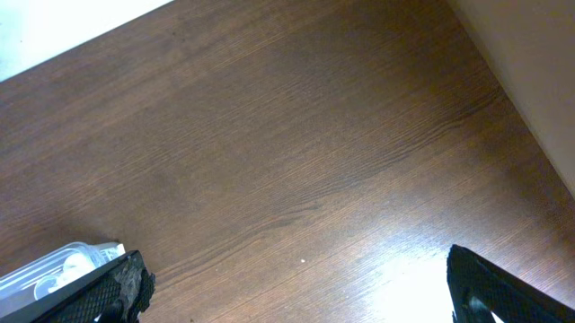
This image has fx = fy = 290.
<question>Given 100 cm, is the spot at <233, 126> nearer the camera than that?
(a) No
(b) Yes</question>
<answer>(b) Yes</answer>
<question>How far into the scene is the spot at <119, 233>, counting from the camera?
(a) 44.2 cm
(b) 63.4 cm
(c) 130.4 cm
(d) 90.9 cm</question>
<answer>(a) 44.2 cm</answer>
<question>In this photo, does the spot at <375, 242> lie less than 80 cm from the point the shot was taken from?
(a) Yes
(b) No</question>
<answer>(a) Yes</answer>
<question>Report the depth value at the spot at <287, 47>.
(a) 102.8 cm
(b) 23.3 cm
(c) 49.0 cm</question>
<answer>(c) 49.0 cm</answer>
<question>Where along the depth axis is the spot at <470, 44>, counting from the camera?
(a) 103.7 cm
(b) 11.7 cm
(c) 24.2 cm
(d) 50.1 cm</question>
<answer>(d) 50.1 cm</answer>
